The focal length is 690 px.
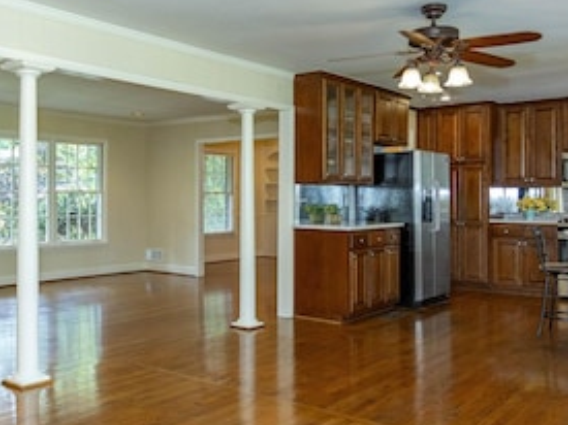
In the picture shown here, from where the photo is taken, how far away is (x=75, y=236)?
388 inches

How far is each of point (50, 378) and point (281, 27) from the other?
2.96m

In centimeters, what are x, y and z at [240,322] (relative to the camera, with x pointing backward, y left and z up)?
(-645, 43, -104)

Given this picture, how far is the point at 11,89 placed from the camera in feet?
25.0

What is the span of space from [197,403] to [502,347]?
2836mm

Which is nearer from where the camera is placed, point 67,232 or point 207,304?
point 207,304

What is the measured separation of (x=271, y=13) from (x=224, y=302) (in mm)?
4161

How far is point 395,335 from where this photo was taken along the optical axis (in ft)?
20.4

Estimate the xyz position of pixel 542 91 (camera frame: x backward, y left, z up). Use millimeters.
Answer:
(-8235, -2907, 1379)

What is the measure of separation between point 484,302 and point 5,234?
6126 millimetres

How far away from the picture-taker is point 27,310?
4.39m

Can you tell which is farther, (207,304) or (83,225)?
(83,225)

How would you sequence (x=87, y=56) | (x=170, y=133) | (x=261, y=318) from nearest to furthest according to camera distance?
(x=87, y=56) < (x=261, y=318) < (x=170, y=133)

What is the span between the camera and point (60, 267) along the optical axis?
376 inches

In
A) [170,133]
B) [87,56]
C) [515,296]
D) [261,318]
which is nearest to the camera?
[87,56]

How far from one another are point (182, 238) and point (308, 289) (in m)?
4.10

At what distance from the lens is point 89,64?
4680 millimetres

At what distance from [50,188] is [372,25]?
5.99 meters

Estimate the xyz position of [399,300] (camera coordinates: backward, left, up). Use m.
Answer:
(-7.74, -1.24, -0.97)

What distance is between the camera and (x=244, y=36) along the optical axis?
5.25m

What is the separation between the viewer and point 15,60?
13.8ft

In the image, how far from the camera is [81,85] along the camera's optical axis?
7.14 m

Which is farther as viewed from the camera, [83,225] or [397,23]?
[83,225]
